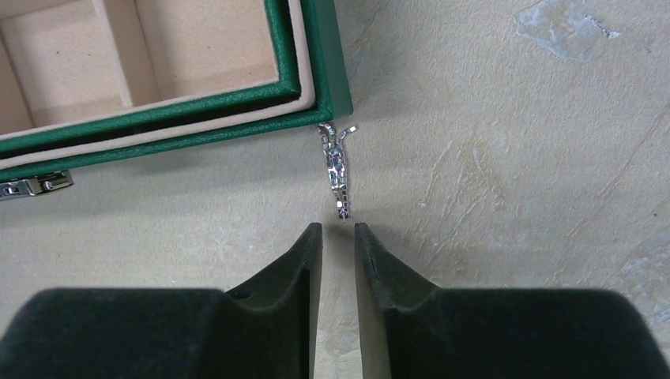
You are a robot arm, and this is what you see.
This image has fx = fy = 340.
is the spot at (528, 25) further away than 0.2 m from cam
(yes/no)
no
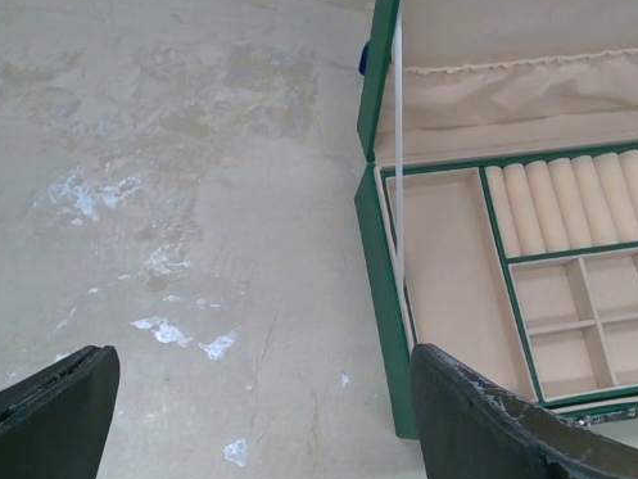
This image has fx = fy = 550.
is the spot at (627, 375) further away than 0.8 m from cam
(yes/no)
no
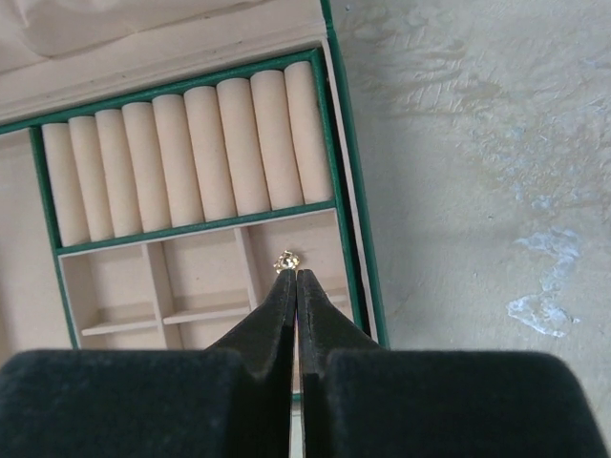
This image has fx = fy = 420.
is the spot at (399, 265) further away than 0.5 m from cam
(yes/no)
no
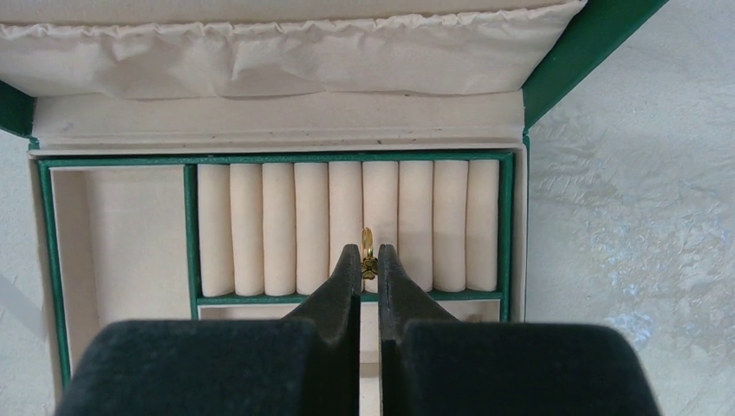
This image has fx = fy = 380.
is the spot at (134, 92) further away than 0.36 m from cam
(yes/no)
no
